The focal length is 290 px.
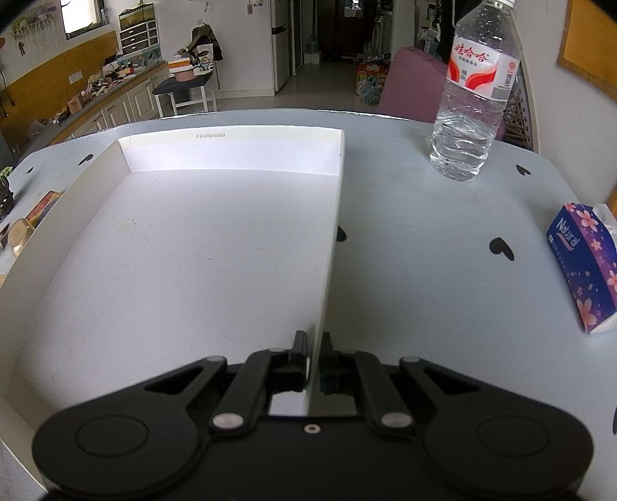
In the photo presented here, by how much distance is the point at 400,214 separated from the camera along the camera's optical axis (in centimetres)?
23.6

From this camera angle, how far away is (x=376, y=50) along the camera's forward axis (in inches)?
100.02

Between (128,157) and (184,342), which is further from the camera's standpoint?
(128,157)

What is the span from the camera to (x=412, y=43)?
1626 millimetres

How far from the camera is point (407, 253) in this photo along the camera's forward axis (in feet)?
0.688

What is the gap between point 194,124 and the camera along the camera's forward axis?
356 millimetres

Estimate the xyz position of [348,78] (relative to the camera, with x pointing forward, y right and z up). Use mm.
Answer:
(2616, 362, 2049)

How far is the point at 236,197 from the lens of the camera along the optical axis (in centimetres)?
24.6

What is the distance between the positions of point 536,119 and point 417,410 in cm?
57.9

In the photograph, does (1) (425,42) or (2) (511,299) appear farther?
(1) (425,42)

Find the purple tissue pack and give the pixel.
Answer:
(584, 265)

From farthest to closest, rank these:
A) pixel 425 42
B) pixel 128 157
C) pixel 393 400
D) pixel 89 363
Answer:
pixel 425 42, pixel 128 157, pixel 89 363, pixel 393 400

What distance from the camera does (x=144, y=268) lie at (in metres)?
0.198

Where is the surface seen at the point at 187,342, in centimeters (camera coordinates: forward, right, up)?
(16.3, -8.0, -4.7)

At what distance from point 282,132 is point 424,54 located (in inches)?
31.78

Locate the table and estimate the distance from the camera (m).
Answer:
[424, 251], 0.211 m

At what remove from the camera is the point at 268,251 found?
208 millimetres

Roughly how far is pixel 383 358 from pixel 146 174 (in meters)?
0.307

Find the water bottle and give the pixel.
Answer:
[470, 96]

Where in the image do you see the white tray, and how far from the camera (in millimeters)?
(192, 251), 208 millimeters

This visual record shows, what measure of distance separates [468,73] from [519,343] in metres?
0.225
